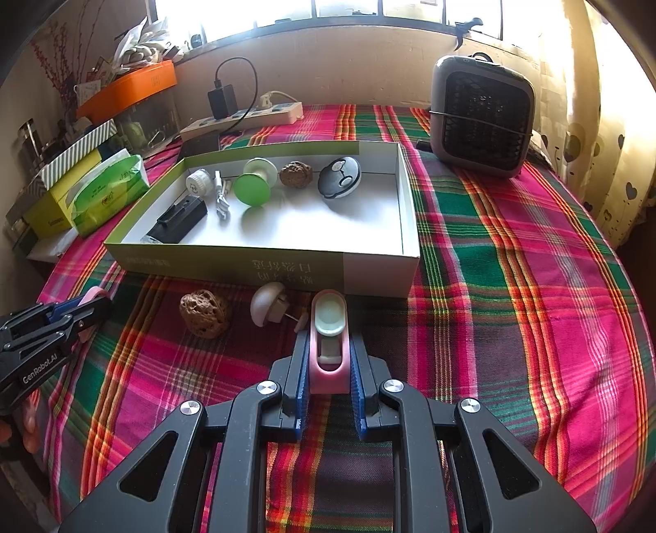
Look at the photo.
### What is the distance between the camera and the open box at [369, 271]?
Approx. 0.127 m.

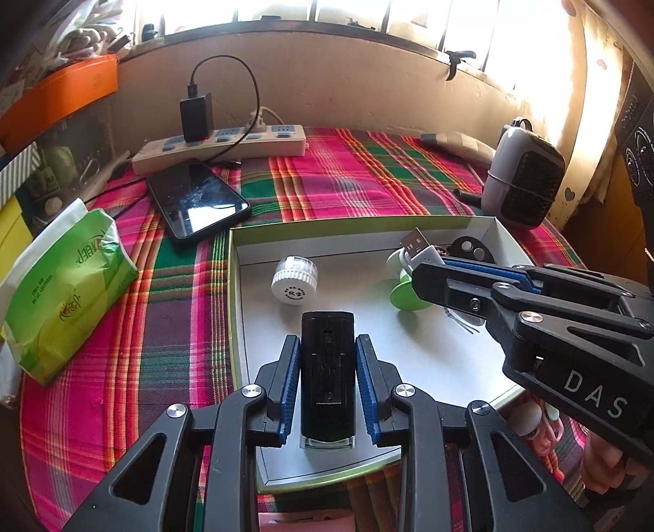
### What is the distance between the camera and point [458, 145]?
Approx. 0.381 m.

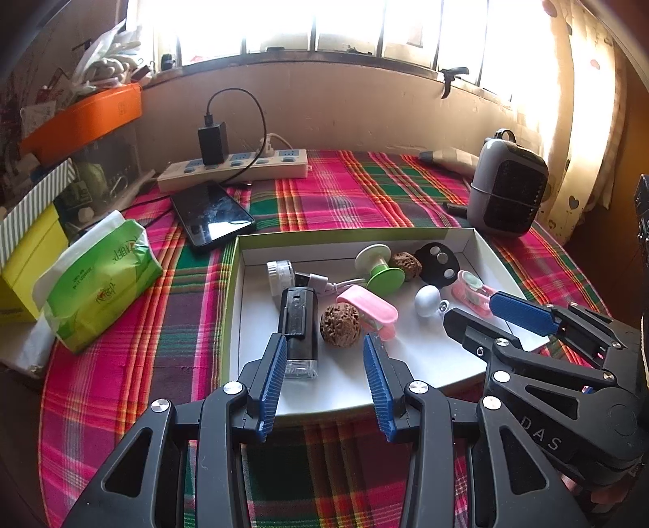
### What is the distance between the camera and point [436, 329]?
Approx. 0.186 m.

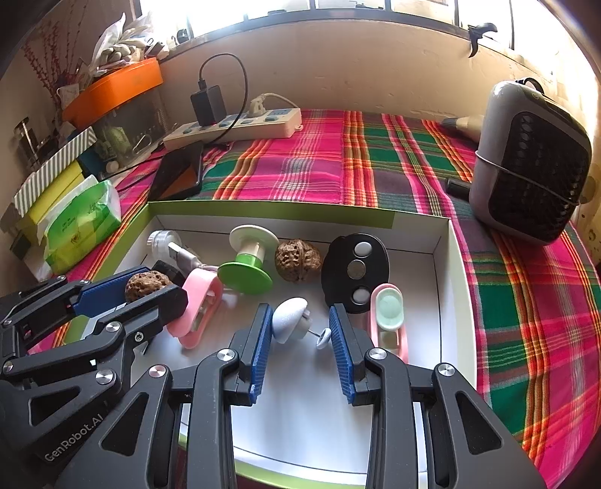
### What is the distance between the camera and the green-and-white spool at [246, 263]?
Approx. 0.129 m.

